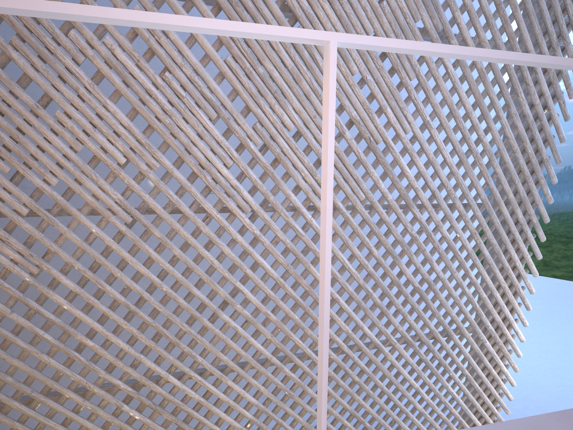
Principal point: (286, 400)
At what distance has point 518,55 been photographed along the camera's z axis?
1.76 feet

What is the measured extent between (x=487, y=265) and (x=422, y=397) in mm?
921

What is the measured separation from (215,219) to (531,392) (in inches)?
146

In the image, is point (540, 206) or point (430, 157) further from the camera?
point (540, 206)

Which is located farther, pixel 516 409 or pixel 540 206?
pixel 516 409

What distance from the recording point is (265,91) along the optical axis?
194 cm

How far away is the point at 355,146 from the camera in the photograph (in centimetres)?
220

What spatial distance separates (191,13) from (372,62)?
1.39m

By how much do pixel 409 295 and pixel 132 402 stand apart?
7.08 ft

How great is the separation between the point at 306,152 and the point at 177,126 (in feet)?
2.00

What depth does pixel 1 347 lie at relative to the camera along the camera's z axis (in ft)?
6.26

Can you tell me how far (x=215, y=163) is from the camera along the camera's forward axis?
1.96 meters

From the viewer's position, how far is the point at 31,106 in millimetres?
1631

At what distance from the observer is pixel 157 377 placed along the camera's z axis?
232 cm

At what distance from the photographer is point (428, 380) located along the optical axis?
2.96 metres

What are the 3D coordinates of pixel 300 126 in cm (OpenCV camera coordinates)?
(6, -122, 205)

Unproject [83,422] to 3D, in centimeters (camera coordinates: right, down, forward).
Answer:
(-93, 10, 210)

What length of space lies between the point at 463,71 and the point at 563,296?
788 centimetres

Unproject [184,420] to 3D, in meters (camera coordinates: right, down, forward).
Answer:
(-0.53, 0.11, 2.39)

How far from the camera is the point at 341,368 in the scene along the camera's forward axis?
8.64ft

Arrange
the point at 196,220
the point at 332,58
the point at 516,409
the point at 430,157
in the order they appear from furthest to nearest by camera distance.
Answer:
1. the point at 516,409
2. the point at 430,157
3. the point at 196,220
4. the point at 332,58

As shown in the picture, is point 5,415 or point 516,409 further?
point 516,409

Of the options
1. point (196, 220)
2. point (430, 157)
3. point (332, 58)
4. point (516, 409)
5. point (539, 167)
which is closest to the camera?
point (332, 58)
